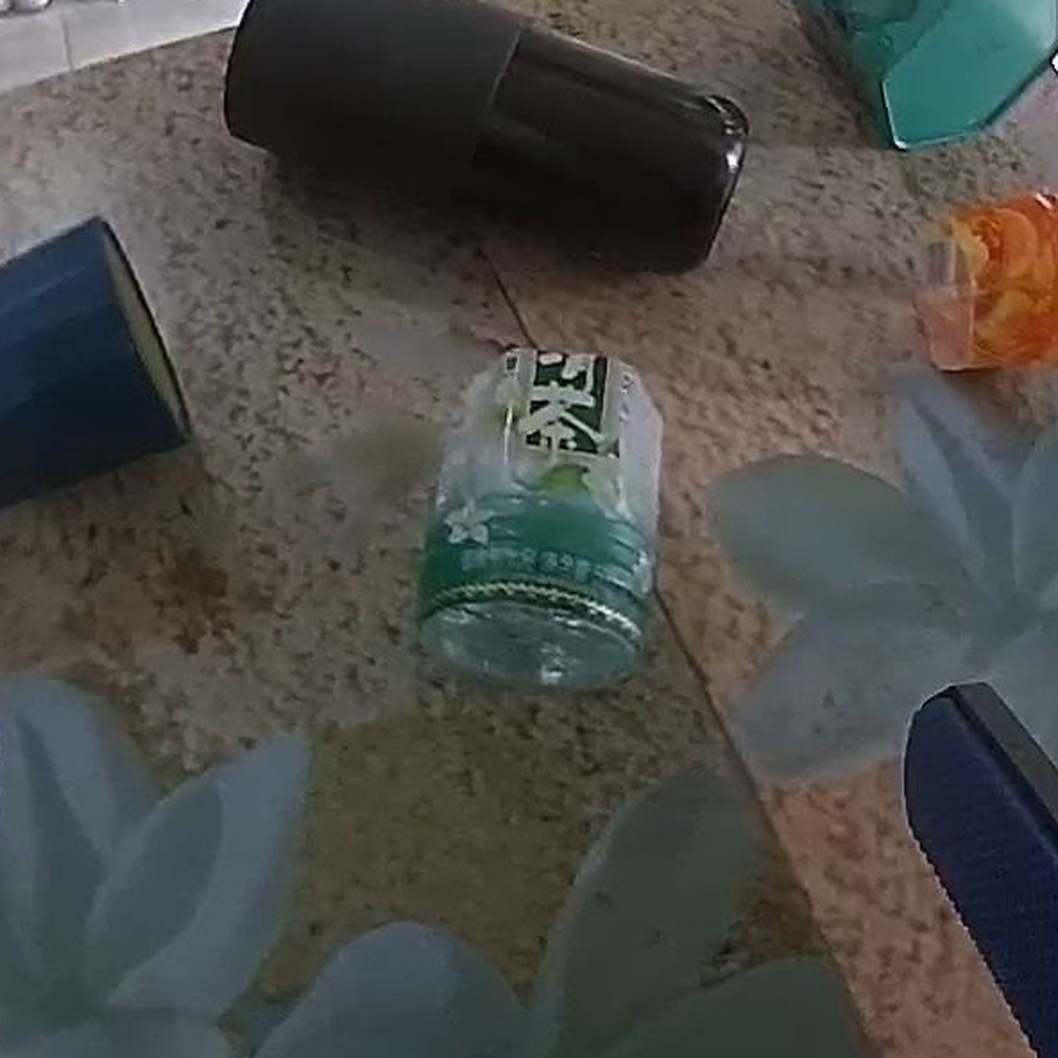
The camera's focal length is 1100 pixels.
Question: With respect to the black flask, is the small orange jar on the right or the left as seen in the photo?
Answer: right

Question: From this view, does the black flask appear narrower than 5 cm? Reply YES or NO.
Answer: NO

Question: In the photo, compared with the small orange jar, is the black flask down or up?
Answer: up

